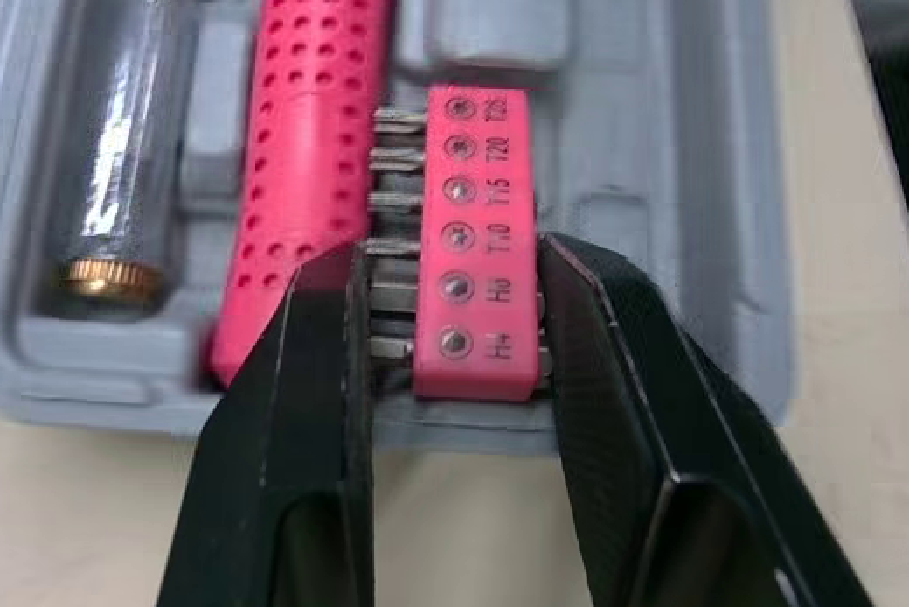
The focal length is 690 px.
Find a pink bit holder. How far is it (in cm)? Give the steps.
Location: (481, 240)
Opposite edges: (422, 244), (535, 244)
Span in the image = 535 - 422 = 113 px
Actual span: about 1.6 cm
Depth = focal length * actual span / span in the image = 690 * 1.6 / 113 = 9.8 cm
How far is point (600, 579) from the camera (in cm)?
7.0
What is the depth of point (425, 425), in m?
0.092
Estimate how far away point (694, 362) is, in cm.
6.6
